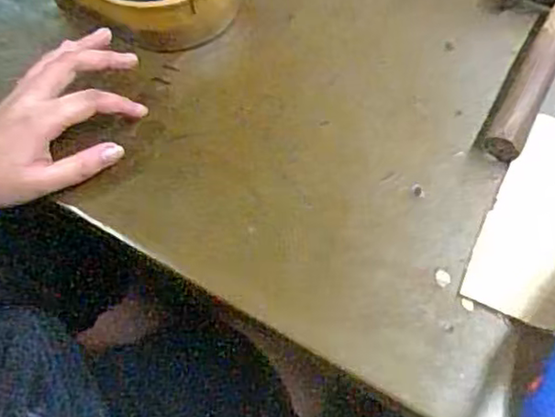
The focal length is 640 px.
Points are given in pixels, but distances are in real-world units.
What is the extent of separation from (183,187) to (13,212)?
0.116 metres

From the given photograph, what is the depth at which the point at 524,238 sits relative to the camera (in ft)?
1.387

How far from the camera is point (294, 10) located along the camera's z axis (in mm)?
532

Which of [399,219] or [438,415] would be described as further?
[399,219]

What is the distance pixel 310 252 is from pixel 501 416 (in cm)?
15.1

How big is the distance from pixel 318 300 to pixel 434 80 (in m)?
0.203

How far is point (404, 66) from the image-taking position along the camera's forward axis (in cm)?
50.0

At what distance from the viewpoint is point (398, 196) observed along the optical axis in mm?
446

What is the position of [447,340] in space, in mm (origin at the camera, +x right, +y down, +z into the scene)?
(106, 81, 398)

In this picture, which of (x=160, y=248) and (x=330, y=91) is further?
(x=330, y=91)

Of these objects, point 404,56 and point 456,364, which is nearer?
point 456,364

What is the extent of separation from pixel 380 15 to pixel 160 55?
185 millimetres

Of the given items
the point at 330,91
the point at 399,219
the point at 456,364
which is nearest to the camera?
the point at 456,364

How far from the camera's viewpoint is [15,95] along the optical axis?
1.418 ft

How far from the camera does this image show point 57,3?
0.539 meters

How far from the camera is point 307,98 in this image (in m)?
0.492

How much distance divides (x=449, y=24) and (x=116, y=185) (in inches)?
11.71

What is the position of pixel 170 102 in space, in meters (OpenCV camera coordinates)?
(-0.083, -0.083, 0.495)

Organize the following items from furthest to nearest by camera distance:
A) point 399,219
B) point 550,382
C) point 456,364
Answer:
point 399,219
point 456,364
point 550,382

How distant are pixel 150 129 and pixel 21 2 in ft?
0.599

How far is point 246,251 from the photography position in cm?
43.4

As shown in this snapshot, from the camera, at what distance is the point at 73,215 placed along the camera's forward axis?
45.3 centimetres

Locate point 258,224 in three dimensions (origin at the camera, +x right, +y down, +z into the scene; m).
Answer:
(-0.013, 0.011, 0.443)
